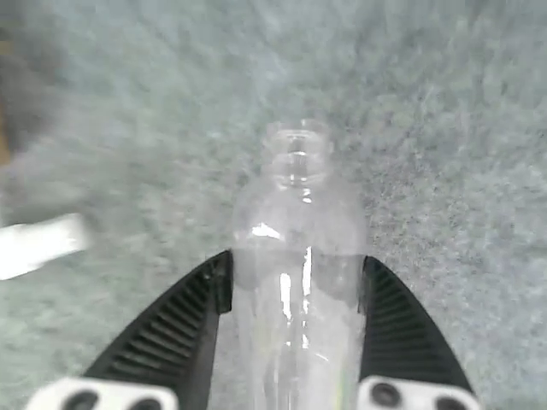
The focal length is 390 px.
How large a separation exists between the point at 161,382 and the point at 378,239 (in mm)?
137

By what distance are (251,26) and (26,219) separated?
13.5 centimetres

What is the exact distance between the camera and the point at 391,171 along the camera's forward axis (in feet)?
0.592

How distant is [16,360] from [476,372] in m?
0.256

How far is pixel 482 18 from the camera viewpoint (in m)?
0.159

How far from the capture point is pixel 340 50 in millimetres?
161

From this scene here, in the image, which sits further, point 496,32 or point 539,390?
point 539,390

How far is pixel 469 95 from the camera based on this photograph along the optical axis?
6.67 inches

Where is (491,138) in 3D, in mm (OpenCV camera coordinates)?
(100, -29, 176)

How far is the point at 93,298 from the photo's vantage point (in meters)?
0.198

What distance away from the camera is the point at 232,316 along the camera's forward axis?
0.666ft

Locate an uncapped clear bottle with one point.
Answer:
[295,196]

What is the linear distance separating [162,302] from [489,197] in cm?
16.0

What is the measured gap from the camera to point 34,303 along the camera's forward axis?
198 millimetres

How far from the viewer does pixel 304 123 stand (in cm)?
17.1

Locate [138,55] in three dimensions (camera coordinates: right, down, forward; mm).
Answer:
(-54, -60, 160)

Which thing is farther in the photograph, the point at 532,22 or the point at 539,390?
the point at 539,390
